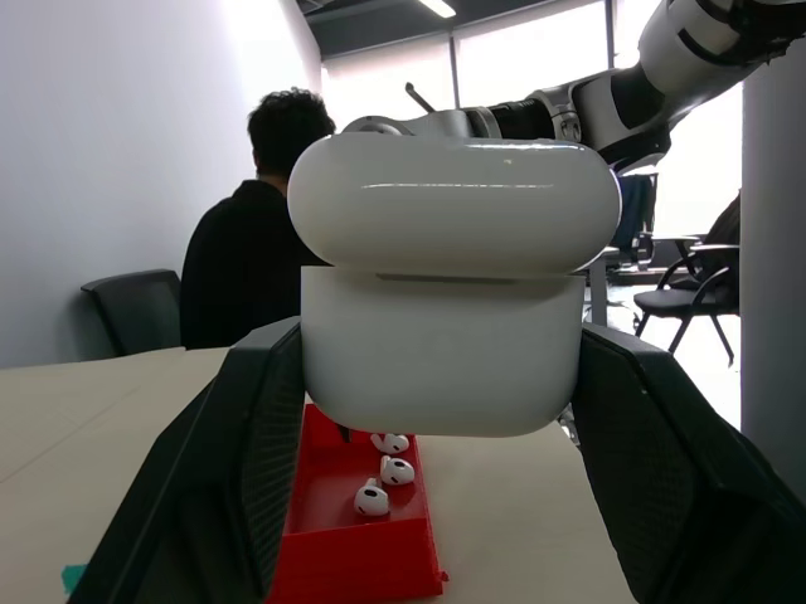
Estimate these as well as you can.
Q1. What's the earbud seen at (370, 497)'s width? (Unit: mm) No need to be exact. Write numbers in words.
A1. Nineteen millimetres

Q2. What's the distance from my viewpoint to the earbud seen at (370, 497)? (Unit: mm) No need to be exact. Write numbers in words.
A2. Two hundred seventy-six millimetres

